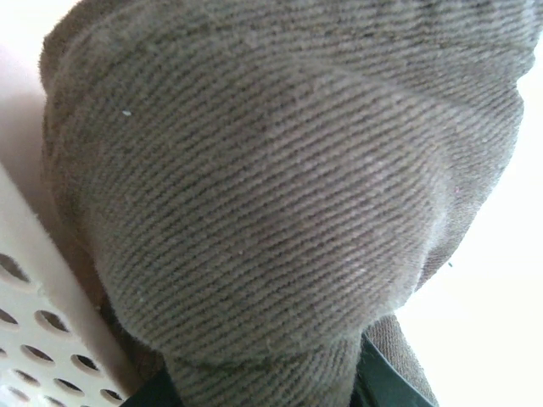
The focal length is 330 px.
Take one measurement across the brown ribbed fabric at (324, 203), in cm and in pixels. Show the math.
True size ≈ 9.2 cm
Edges: (62, 203), (482, 203)
Size in pixels = 482 − 62 = 420 px
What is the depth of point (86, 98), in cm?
5.8
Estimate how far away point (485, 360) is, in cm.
44.2
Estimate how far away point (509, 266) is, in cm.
34.8
